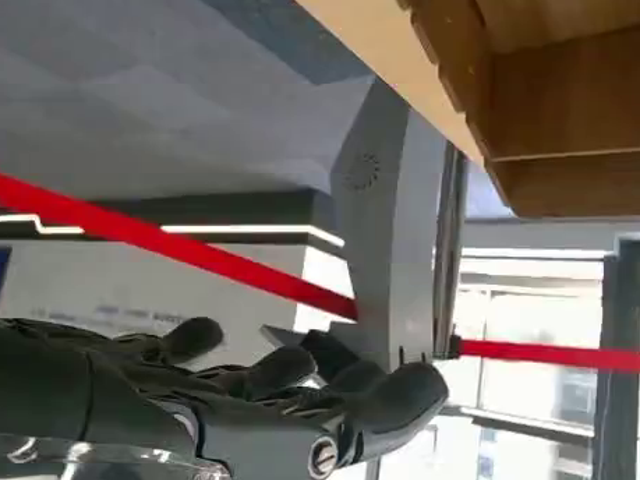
Is it pixel column 363, row 186 or pixel column 544, row 461 that's farther from the camera?

Pixel column 544, row 461 is more distant.

Tell me how far into the scene pixel column 74, row 30 sits, measured from the camera. In centimeters, please. Roughly is fine.

The camera is 202 centimetres from pixel column 74, row 30.

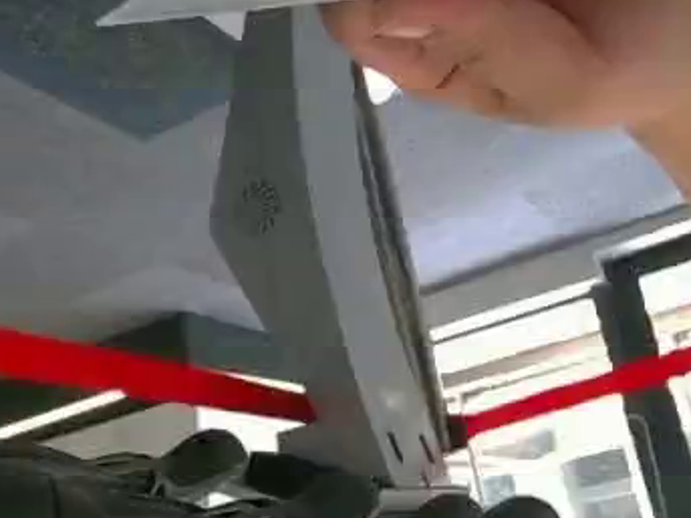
Is it pixel column 476, row 357 or pixel column 83, row 220 that's farther from the camera?

Pixel column 476, row 357 is more distant.

Tell me how far into the scene pixel column 295, row 61 sits, measured from the camera. In centimeters, please. Roughly is fine.

The camera is 141 centimetres from pixel column 295, row 61.

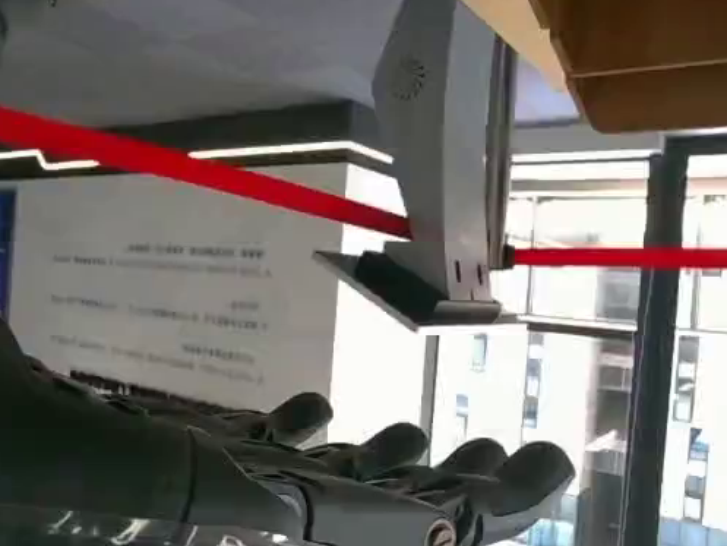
Is it pixel column 534, row 171 or pixel column 658, row 95 that's farther from the camera?

Pixel column 534, row 171 is more distant.

Tell me how far into the scene pixel column 603, row 215 sits, measured from the camera. In centimeters, please. Roughly is fine.

The camera is 342 centimetres from pixel column 603, row 215.

